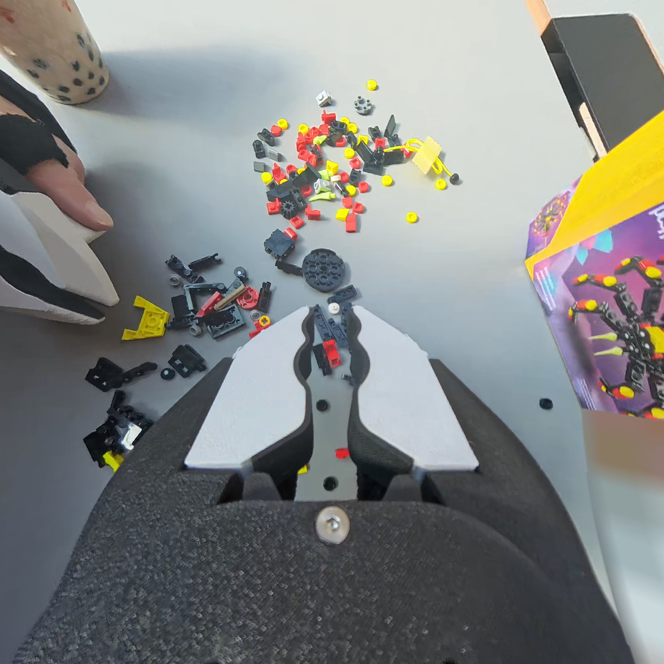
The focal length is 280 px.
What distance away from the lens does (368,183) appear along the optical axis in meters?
0.23

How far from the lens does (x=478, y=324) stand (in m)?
0.21

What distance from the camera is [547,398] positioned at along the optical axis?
200 millimetres

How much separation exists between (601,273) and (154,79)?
1.205 ft

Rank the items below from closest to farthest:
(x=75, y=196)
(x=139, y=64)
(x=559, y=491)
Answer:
(x=75, y=196) < (x=559, y=491) < (x=139, y=64)

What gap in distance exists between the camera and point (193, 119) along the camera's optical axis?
23.0 cm

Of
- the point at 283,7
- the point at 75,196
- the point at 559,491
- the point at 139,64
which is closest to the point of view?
the point at 75,196

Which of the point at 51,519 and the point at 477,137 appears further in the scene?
the point at 477,137

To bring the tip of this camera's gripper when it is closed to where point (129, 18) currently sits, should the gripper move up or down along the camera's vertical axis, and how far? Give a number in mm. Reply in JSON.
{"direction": "up", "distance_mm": 269}

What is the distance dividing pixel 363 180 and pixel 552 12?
0.29 meters

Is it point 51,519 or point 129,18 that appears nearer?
point 51,519

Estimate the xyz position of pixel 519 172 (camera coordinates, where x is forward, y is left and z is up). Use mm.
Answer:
(240, -161, 137)

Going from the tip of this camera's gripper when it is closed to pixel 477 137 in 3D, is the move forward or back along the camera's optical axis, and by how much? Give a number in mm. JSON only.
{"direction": "forward", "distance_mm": 102}

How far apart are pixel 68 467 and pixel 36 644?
0.18 meters

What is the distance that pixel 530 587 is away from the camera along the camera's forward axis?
4.3 cm

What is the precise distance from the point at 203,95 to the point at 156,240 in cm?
13.7

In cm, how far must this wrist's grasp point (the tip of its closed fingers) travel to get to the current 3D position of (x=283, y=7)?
32.1

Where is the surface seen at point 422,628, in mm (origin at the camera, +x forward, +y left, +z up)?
(39, -13, -41)

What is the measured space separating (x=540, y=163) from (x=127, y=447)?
1.263 ft

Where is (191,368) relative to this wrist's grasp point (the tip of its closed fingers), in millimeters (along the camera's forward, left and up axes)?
(41, 92, -34)

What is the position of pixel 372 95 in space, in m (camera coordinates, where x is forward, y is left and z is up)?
(0.247, -0.036, 0.210)

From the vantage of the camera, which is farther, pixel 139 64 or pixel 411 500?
pixel 139 64

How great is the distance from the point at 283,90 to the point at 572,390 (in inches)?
13.19

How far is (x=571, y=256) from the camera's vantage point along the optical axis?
0.604 feet

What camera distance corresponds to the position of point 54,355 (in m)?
0.18

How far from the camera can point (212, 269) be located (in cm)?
20.5

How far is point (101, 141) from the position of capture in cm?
22.1
